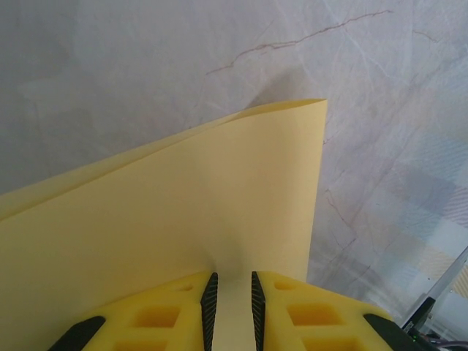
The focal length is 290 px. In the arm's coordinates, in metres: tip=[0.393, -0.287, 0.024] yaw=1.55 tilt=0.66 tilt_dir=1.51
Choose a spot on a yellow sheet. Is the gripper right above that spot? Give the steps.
Yellow sheet: at (216, 197)
Spot straight below the gripper: (224, 277)
Offset right in the picture ≈ -0.003 m
Offset up in the picture ≈ 0.033 m
Picture right, in the arm's axes = (cos(yaw), sin(yaw)) = (cos(1.55), sin(1.55)) = (0.021, 1.000)
Picture up, in the arm's axes = (-sin(yaw), cos(yaw)) = (-1.000, 0.021)
Move = offset right × picture right + offset up × picture up = -0.003 × (0.021, 1.000) + 0.033 × (-1.000, 0.021) = (-0.033, -0.002) m
New position = tip + move = (0.393, -0.287) + (-0.033, -0.002) = (0.360, -0.289) m
Distance to move = √((-0.033)² + (-0.002)²) = 0.033 m
Lined up (within 0.02 m)? 0.033 ≥ 0.02, so no
